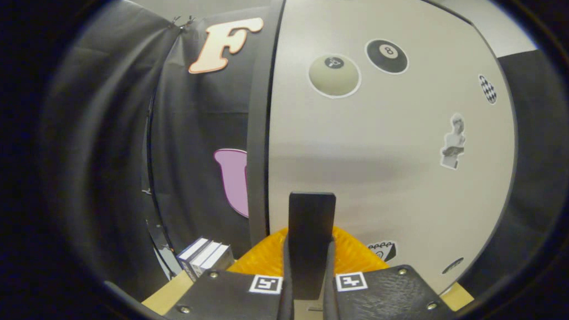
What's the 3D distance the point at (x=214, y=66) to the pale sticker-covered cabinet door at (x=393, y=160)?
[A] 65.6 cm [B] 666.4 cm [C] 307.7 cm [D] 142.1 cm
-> A
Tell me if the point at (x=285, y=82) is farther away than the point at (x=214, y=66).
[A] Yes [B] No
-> B
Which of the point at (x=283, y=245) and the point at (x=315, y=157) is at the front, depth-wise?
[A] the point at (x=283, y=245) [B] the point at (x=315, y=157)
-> A
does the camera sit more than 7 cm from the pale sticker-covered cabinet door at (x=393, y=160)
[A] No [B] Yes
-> B
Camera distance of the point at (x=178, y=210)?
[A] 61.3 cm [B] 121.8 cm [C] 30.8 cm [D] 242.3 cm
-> A
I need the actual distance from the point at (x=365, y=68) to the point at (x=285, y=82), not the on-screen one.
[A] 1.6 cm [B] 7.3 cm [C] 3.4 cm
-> B
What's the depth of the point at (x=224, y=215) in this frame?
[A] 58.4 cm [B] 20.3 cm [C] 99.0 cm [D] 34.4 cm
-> A
